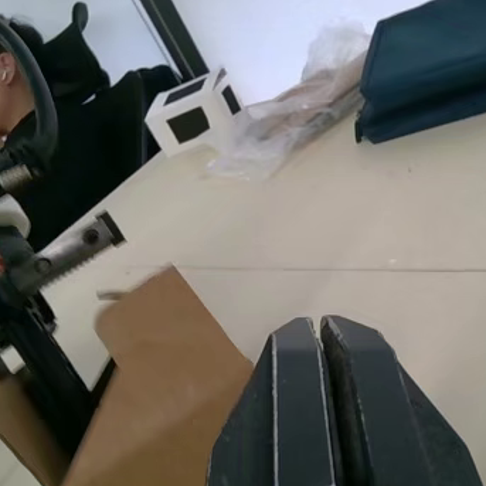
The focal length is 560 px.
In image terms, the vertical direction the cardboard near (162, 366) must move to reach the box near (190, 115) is up.
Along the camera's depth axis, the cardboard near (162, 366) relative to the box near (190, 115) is closer.
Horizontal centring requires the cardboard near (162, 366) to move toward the right.
